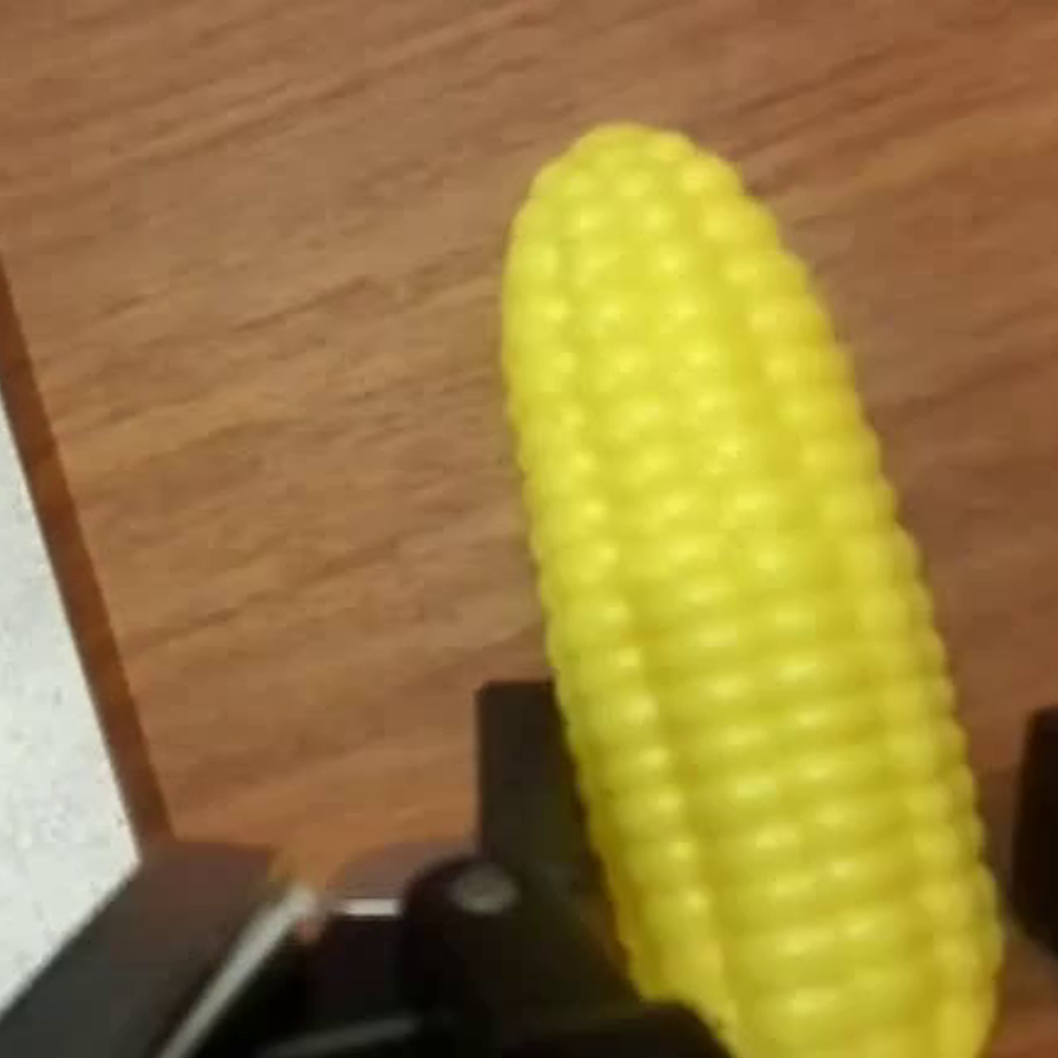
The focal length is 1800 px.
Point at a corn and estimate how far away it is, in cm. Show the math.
Location: (748, 660)
Edges: (558, 697), (930, 608)
Apparent size = √((930 − 558)² + (697 − 608)²) = 382 px
Real size ≈ 3.4 cm
Depth = focal length × real size / apparent size = 1800 × 3.4 / 382 = 16.0 cm
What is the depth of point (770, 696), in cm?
15.3
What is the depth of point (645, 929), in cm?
15.6
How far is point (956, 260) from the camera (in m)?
0.18
